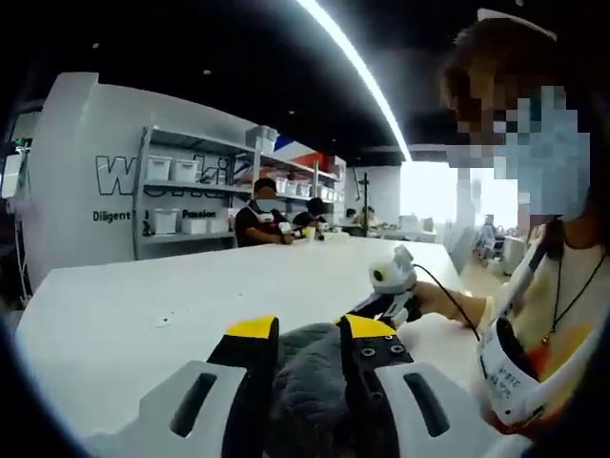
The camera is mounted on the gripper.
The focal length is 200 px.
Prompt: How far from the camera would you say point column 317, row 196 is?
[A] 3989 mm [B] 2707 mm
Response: [A]

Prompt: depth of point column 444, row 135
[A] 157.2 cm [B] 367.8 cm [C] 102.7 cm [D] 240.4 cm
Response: [B]

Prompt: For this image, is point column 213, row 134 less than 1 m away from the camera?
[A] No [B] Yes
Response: [A]

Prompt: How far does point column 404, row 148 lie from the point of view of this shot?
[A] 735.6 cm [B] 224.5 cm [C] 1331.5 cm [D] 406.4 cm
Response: [D]

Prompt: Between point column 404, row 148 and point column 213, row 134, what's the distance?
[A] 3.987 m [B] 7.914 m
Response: [A]

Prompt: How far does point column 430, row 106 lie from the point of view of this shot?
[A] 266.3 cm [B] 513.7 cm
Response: [A]

